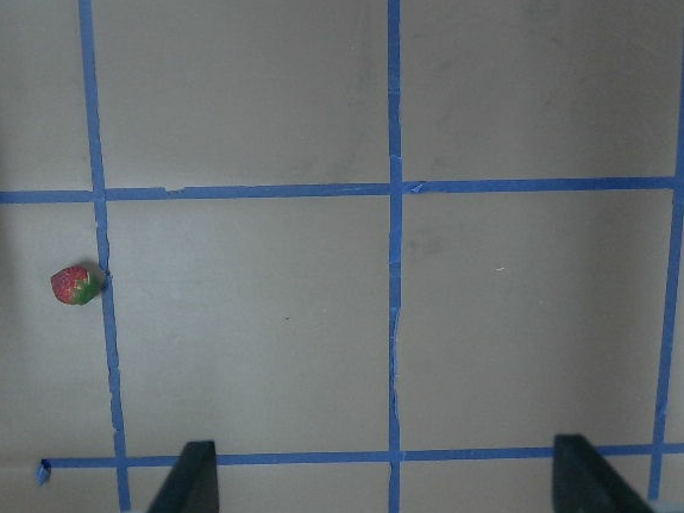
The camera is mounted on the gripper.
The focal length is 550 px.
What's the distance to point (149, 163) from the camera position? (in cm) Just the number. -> 45.3
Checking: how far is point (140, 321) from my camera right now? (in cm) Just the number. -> 47.4
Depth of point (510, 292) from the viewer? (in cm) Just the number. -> 47.4
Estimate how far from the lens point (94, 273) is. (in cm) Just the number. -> 46.6
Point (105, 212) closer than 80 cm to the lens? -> yes
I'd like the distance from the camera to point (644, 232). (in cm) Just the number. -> 46.7
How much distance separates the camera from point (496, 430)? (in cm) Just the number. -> 49.3
